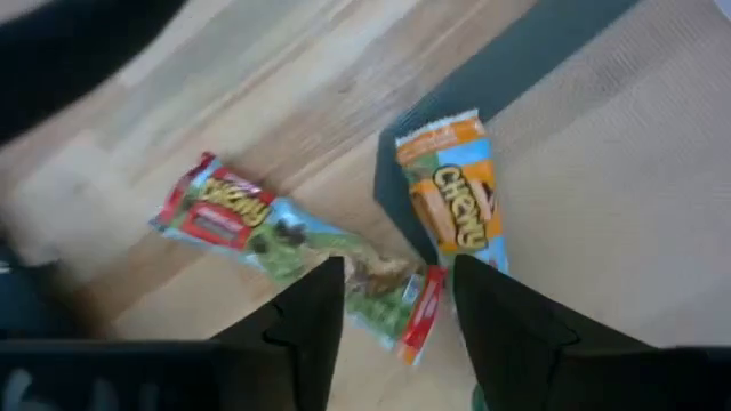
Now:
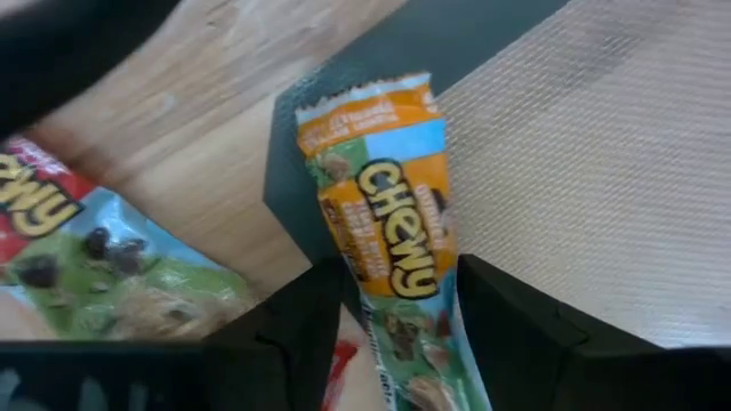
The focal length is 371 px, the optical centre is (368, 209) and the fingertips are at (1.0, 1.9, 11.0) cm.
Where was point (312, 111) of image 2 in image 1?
[404, 138]
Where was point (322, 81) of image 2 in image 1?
[410, 119]
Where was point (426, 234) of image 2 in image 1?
[478, 210]
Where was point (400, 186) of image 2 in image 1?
[460, 181]
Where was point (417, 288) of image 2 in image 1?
[473, 244]
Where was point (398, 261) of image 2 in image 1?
[460, 228]
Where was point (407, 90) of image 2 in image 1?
[463, 121]
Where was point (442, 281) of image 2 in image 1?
[490, 241]
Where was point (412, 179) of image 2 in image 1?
[468, 176]
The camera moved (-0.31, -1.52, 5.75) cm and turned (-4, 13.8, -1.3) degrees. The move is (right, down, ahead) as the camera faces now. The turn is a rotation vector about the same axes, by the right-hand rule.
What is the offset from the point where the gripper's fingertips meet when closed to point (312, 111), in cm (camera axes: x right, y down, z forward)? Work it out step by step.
In image 1: (404, 138)
Lens distortion: small
Corrected for the turn = (404, 138) rotated by (4, -13.8, 1.3) degrees = (316, 110)
Parallax in x = 316 - 312 = 4 px, too small to triangulate
Estimated depth ≈ 9.5 cm
Right of the camera = (x - centre x) × depth / focal length = (312 - 368) × 9.5 / 371 = -1.4 cm
Down from the camera = (y - centre y) × depth / focal length = (111 - 209) × 9.5 / 371 = -2.5 cm
Offset = (right, down, depth) - fingertips = (-1.4, -2.5, 9.5) - (1.0, 1.9, 11.0) = (-2.4, -4.4, -1.5) cm
Between the fingers? no
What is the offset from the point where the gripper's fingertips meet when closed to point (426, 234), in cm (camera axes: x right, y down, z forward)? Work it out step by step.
In image 1: (478, 210)
Lens distortion: small
Corrected for the turn = (478, 210) rotated by (4, -13.8, 1.3) degrees = (386, 186)
Parallax in y = 186 - 234 = -48 px
Pixels from centre = 186 - 209 = -23 px
Depth = (focal length × move down - pixels from centre × move ahead) / parallax = (371 × (-1.52) - (-23) × 5.75) / (-48) = (-563.92 - (-132.25)) / (-48) = -431.67 / (-48) = 9.0 cm
Right of the camera = (x - centre x) × depth / focal length = (426 - 368) × 9.0 / 371 = 1.4 cm
Down from the camera = (y - centre y) × depth / focal length = (234 - 209) × 9.0 / 371 = 0.6 cm
Offset = (right, down, depth) - fingertips = (1.4, 0.6, 9.0) - (1.0, 1.9, 11.0) = (0.4, -1.3, -2.0) cm
Between the fingers? no
